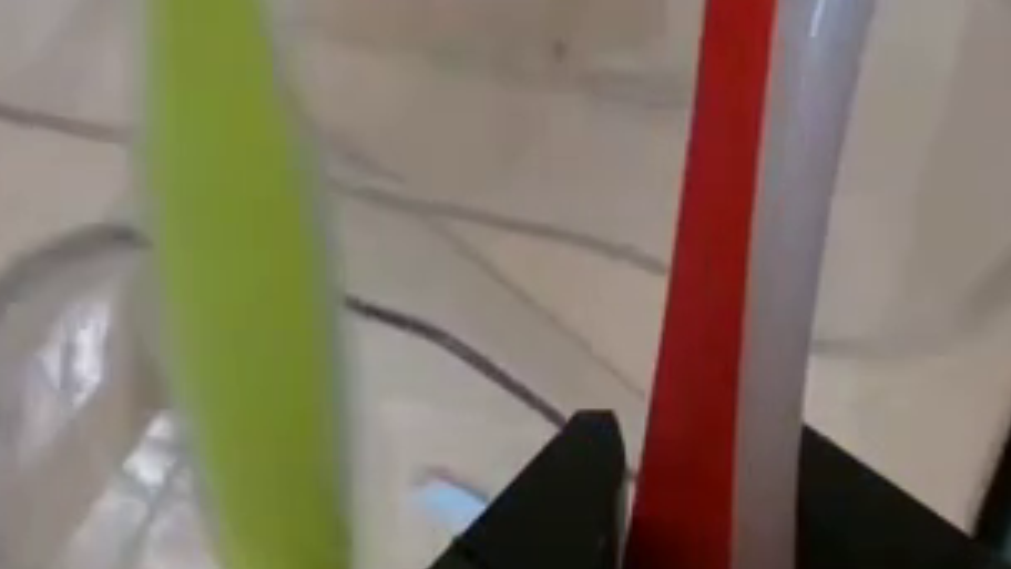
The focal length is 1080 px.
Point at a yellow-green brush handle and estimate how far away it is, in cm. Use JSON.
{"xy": [231, 178], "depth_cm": 24.3}
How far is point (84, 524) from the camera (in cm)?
26.2
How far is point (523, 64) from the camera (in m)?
0.24
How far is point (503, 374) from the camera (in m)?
0.27
